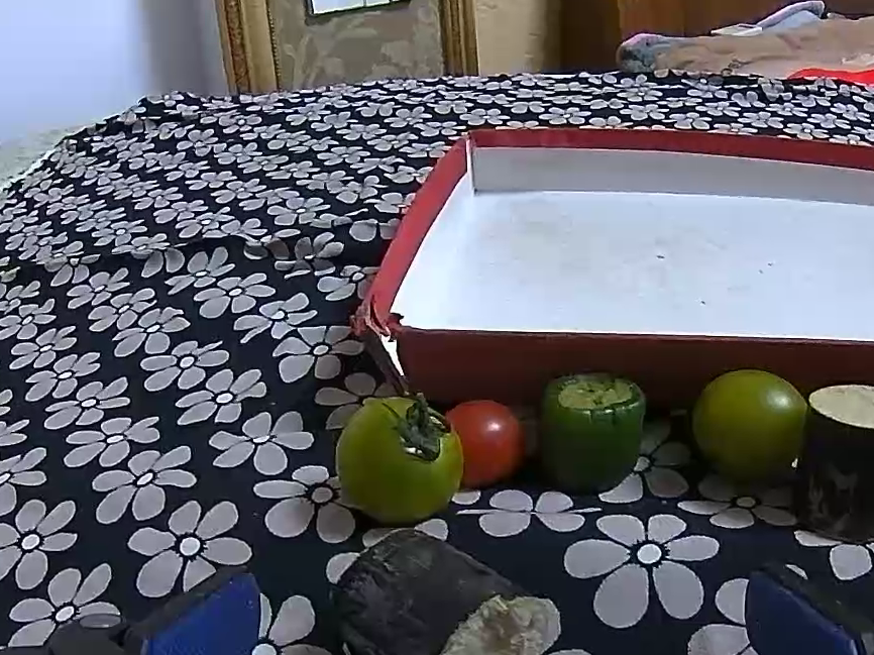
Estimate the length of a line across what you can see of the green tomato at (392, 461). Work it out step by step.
True size ≈ 3.3 cm
Opposite edges: (336, 461), (462, 461)
Apparent size = 462 − 336 = 126 px
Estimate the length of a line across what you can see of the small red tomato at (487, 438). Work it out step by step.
True size ≈ 2.5 cm
Opposite edges: (478, 400), (498, 480)
Apparent size = √((498 − 478)² + (480 − 400)²) = 82 px
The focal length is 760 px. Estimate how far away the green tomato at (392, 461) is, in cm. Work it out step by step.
Depth = focal length × true size / apparent size = 760 × 3.3 / 126 = 19.9 cm
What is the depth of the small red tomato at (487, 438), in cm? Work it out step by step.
Depth = focal length × true size / apparent size = 760 × 2.5 / 82 = 23.2 cm
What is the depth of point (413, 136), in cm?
52.4
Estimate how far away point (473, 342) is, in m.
0.230
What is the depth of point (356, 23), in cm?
99.7
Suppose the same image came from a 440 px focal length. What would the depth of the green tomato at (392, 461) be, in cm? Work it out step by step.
Depth = focal length × true size / apparent size = 440 × 3.3 / 126 = 11.5 cm
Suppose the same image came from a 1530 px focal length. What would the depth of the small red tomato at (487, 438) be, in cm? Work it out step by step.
Depth = focal length × true size / apparent size = 1530 × 2.5 / 82 = 46.6 cm
